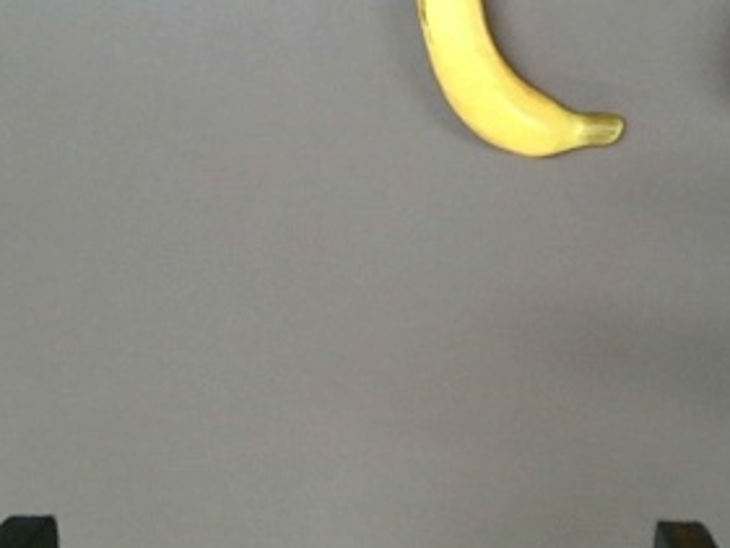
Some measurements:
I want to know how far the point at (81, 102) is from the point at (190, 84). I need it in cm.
They're about 6.9 centimetres apart.
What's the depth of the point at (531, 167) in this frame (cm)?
Maybe 57.7 centimetres.
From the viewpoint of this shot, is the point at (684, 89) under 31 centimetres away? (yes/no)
no
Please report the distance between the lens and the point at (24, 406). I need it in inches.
Estimated at 26.4 inches.
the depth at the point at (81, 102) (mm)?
Close to 610 millimetres.
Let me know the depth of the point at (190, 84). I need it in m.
0.596 metres from the camera.
